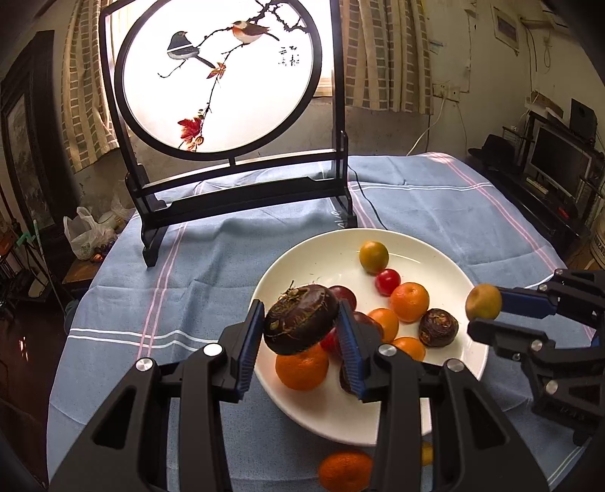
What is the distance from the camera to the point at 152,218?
35.1cm

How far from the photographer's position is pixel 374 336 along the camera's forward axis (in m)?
0.088

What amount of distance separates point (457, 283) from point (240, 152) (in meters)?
0.345

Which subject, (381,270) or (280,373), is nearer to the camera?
(280,373)

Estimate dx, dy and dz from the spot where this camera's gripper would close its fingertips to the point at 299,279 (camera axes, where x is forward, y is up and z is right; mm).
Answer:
(143, -2, 1)

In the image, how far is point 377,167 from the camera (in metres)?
0.529

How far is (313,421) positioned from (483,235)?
402 millimetres

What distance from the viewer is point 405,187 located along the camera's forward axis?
457 millimetres

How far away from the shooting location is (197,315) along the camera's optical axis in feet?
0.818

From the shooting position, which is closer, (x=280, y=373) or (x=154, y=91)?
(x=280, y=373)

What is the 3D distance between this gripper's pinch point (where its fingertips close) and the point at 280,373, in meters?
0.078

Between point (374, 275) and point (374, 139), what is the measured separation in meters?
0.931

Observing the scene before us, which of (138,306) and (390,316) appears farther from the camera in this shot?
(138,306)

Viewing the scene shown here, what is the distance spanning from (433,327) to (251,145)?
0.330 metres

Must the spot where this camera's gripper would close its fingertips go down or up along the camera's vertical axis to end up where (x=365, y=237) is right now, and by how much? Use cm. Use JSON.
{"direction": "up", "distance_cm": 5.0}

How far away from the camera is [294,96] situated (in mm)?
283

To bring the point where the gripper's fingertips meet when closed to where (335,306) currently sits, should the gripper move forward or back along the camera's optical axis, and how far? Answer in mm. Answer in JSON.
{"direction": "back", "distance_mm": 23}

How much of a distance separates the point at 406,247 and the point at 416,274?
0.039 meters

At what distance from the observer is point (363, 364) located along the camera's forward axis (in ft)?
0.237

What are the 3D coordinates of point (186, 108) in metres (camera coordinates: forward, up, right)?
(0.252, 0.196, -0.157)

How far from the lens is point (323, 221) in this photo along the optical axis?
1.252 ft

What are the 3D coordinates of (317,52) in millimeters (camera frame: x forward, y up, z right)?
(242, 279, 26)

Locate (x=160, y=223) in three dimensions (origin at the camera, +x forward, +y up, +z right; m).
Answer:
(0.361, 0.045, -0.247)

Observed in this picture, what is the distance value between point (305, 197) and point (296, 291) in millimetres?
286

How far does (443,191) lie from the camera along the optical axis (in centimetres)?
43.6

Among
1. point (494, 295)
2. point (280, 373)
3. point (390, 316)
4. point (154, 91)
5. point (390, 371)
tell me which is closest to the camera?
point (390, 371)

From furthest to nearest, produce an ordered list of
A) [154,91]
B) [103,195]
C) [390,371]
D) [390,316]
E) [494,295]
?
[103,195]
[154,91]
[390,316]
[494,295]
[390,371]
